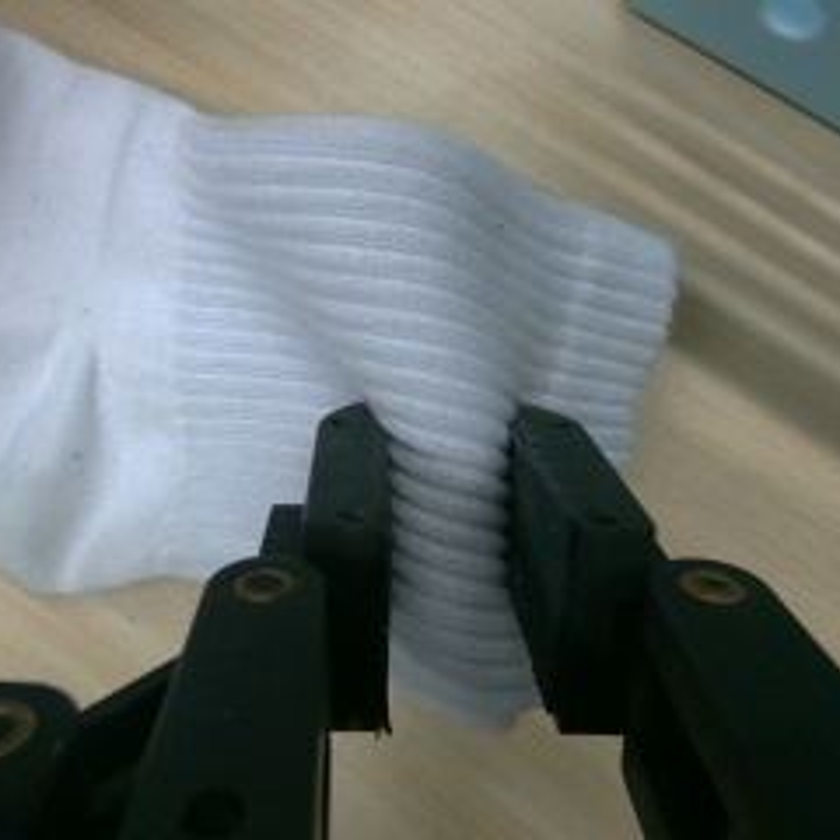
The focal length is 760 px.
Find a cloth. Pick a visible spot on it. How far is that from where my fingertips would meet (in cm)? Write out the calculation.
Where the fingertips would meet: at (436, 463), depth ≈ 11.2 cm
Cloth: at (50, 285), depth ≈ 11.5 cm
Forward = object depth - fingertip depth = 11.5 - 11.2 = 0.3 cm
Right of the fingertips ≈ -5.8 cm
Down from the fingertips ≈ -2.7 cm
Total distance = √(forward² + right² + down²) = √(0.3² + (-5.8)² + (-2.7)²) = 6.4 cm
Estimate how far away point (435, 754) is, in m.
0.133
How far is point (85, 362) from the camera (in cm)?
11.2
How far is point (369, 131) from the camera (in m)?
0.094
